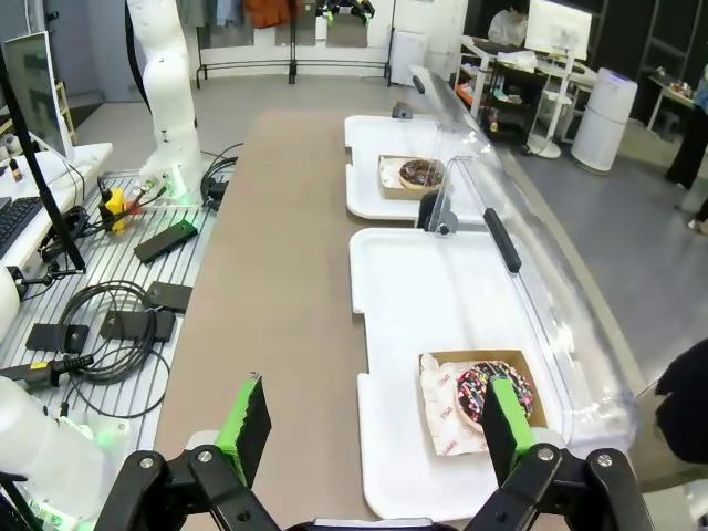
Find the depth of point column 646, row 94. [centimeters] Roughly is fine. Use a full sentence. From the viewpoint of this photo, point column 646, row 94 is 397 centimeters away.
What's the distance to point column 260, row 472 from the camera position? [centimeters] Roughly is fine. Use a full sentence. Along the camera's viewing axis, point column 260, row 472 is 39 centimeters out.
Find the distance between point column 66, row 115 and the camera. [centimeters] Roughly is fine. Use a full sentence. Along the camera's viewing axis, point column 66, row 115 is 268 centimeters out.
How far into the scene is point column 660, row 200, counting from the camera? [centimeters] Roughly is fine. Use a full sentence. Seen from the camera, point column 660, row 200 lies at a depth of 281 centimeters.
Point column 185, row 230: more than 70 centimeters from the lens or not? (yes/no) yes
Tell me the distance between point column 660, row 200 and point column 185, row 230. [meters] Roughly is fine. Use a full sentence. The estimated distance from point column 185, row 230 to point column 660, row 200 is 3.73 meters.
